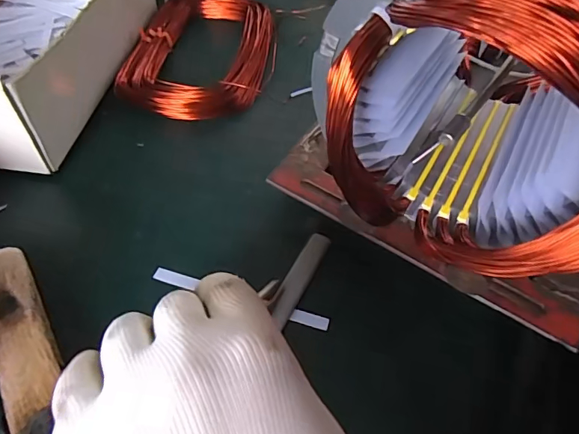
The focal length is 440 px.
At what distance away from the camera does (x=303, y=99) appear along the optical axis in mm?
382

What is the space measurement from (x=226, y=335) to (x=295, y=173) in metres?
0.157

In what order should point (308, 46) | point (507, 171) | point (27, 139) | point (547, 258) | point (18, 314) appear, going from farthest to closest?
1. point (308, 46)
2. point (27, 139)
3. point (18, 314)
4. point (507, 171)
5. point (547, 258)

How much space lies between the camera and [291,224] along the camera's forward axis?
0.312 metres

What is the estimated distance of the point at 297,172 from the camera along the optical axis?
29.4 centimetres

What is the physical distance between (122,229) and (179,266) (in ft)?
0.160

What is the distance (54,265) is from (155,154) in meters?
0.109

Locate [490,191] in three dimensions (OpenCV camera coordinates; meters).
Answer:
(0.099, -0.013, 0.217)

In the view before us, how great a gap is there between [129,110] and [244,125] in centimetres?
9.5

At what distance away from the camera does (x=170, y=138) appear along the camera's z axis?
0.347 m

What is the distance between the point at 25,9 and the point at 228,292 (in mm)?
405

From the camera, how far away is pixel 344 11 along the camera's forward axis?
0.181 meters

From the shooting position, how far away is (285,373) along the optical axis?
0.145 metres

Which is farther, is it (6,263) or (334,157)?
(6,263)

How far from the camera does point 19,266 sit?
25.9 cm

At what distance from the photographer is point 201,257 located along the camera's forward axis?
288 millimetres

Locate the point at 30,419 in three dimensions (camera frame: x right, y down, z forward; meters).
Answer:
(-0.119, 0.092, 0.211)

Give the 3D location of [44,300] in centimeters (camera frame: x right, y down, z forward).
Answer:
(-13.9, 4.6, 25.5)

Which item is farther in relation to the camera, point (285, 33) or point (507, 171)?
point (285, 33)

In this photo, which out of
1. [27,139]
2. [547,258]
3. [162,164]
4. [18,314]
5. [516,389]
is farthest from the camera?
[516,389]

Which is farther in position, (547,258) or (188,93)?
(188,93)

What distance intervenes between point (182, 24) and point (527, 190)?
0.351m

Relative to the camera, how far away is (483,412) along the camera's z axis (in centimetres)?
37.2
